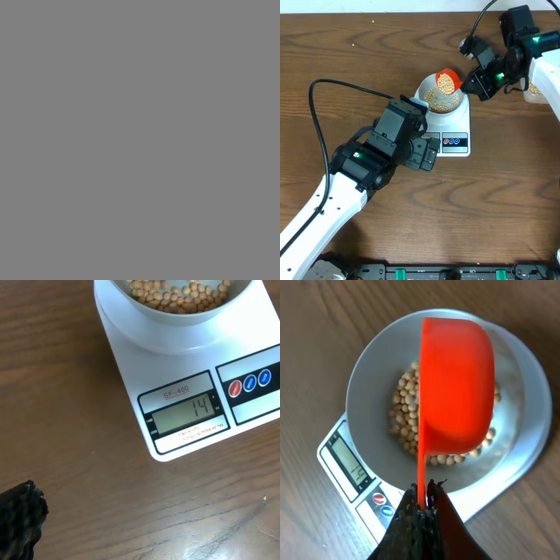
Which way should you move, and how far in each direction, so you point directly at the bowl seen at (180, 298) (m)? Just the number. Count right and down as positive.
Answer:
+0.000, -0.049
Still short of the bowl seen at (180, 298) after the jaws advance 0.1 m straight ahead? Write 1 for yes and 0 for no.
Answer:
1
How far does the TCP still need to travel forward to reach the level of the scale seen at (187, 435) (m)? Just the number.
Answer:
0.136
